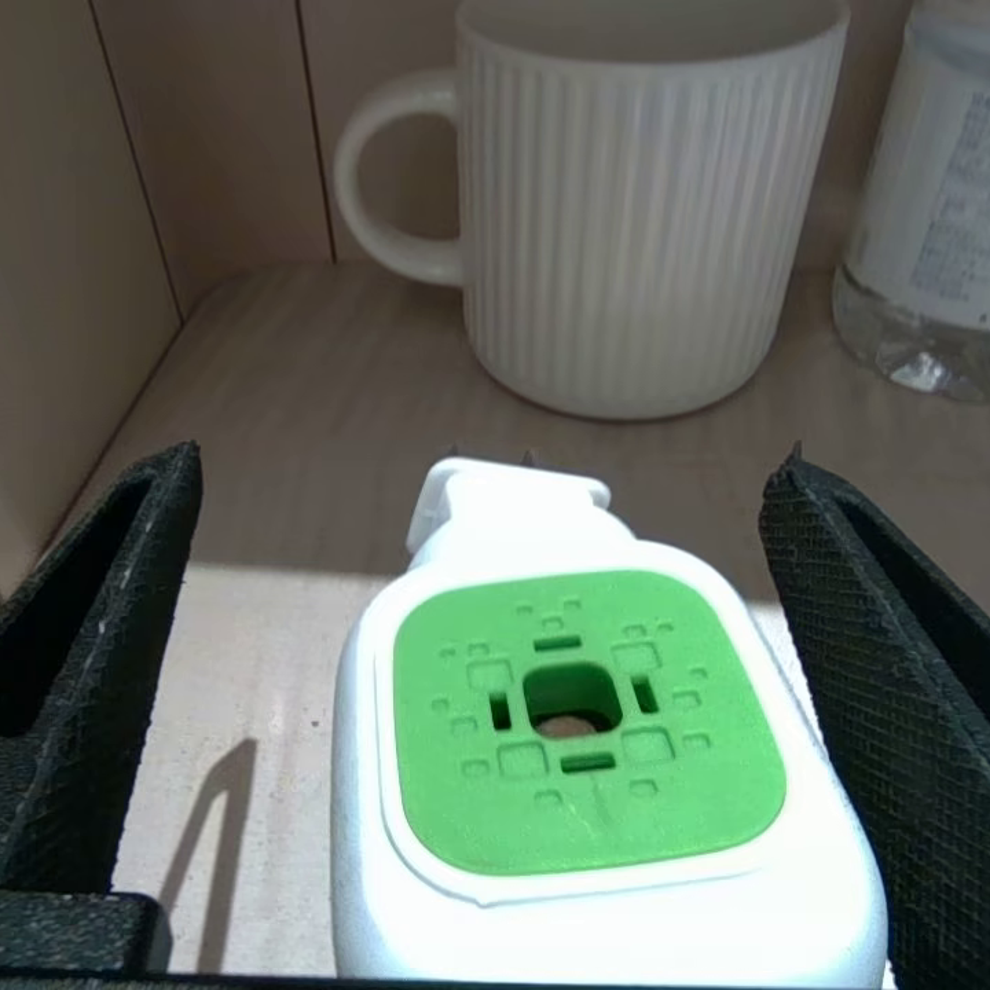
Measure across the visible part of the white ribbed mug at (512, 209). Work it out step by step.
Physical span ≈ 12.3 cm
Endpoints: (340, 209), (803, 209)
Apparent span = 803 − 340 = 463 px
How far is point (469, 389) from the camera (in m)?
0.267
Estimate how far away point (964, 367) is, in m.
0.238
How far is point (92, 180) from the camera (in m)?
0.250
